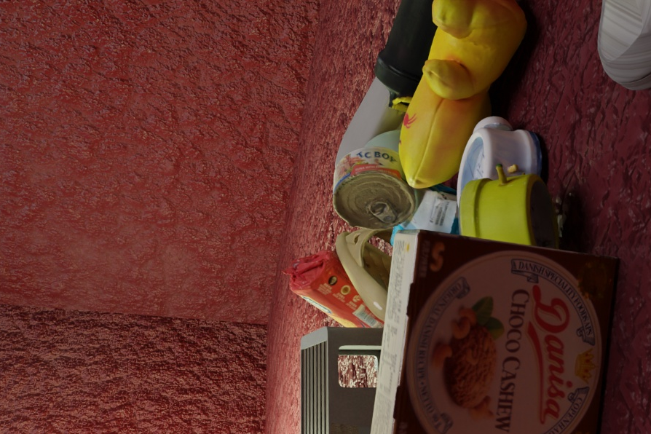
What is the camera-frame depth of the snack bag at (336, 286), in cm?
92.7
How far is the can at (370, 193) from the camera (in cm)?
69.8
